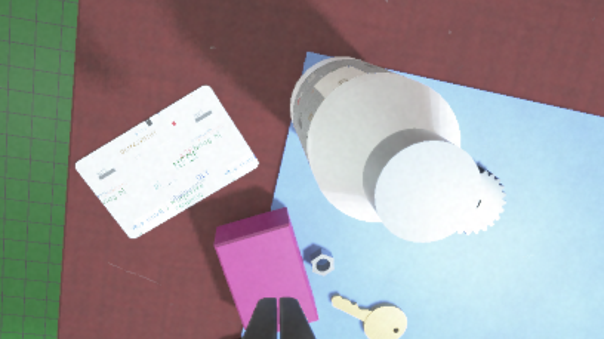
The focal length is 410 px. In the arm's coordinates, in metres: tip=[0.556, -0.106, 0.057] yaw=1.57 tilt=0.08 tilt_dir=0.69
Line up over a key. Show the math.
Key: at (375, 319)
Spot straight below the gripper: (267, 188)
Gap right in the picture ~ 0.067 m
Gap up in the picture ~ -0.087 m
Picture right, in the arm's axes = (cos(yaw), sin(yaw)) = (cos(1.57), sin(1.57)) = (0.001, 1.000)
Picture up, in the arm's axes = (-sin(yaw), cos(yaw)) = (-1.000, 0.001)
Move = gap right * picture right + gap up * picture up = 0.067 * (0.001, 1.000) + (-0.087) * (-1.000, 0.001) = (0.087, 0.067) m
Target = tip + move = (0.556, -0.106) + (0.087, 0.067) = (0.643, -0.039) m
Length of the move = sqrt(0.087**2 + 0.067**2) = 0.110 m
Already lined up (within 0.02 m)? 0.110 >= 0.02, so no
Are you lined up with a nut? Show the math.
Nut: at (326, 265)
Spot straight below the gripper: (267, 188)
Gap right in the picture ~ 0.035 m
Gap up in the picture ~ -0.049 m
Picture right, in the arm's axes = (cos(yaw), sin(yaw)) = (cos(1.57), sin(1.57)) = (0.001, 1.000)
Picture up, in the arm's axes = (-sin(yaw), cos(yaw)) = (-1.000, 0.001)
Move = gap right * picture right + gap up * picture up = 0.035 * (0.001, 1.000) + (-0.049) * (-1.000, 0.001) = (0.049, 0.035) m
Target = tip + move = (0.556, -0.106) + (0.049, 0.035) = (0.605, -0.071) m
Length of the move = sqrt(0.049**2 + 0.035**2) = 0.060 m
Lined up (within 0.02 m)? 0.060 >= 0.02, so no
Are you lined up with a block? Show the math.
Block: at (264, 264)
Spot straight below the gripper: (267, 188)
Gap right in the picture ~ -0.002 m
Gap up in the picture ~ -0.034 m
Picture right, in the arm's axes = (cos(yaw), sin(yaw)) = (cos(1.57), sin(1.57)) = (0.001, 1.000)
Picture up, in the arm's axes = (-sin(yaw), cos(yaw)) = (-1.000, 0.001)
Move = gap right * picture right + gap up * picture up = -0.002 * (0.001, 1.000) + (-0.034) * (-1.000, 0.001) = (0.034, -0.002) m
Target = tip + move = (0.556, -0.106) + (0.034, -0.002) = (0.590, -0.108) m
Length of the move = sqrt(0.034**2 + (-0.002)**2) = 0.034 m
Lined up (within 0.02 m)? 0.034 >= 0.02, so no
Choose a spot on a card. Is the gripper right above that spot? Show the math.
Card: at (168, 162)
Spot straight below the gripper: (267, 188)
Gap right in the picture ~ -0.054 m
Gap up in the picture ~ 0.017 m
Picture right, in the arm's axes = (cos(yaw), sin(yaw)) = (cos(1.57), sin(1.57)) = (0.001, 1.000)
Picture up, in the arm's axes = (-sin(yaw), cos(yaw)) = (-1.000, 0.001)
Move = gap right * picture right + gap up * picture up = -0.054 * (0.001, 1.000) + 0.017 * (-1.000, 0.001) = (-0.017, -0.054) m
Target = tip + move = (0.556, -0.106) + (-0.017, -0.054) = (0.539, -0.160) m
Length of the move = sqrt((-0.017)**2 + (-0.054)**2) = 0.057 m
Lined up (within 0.02 m)? 0.057 >= 0.02, so no
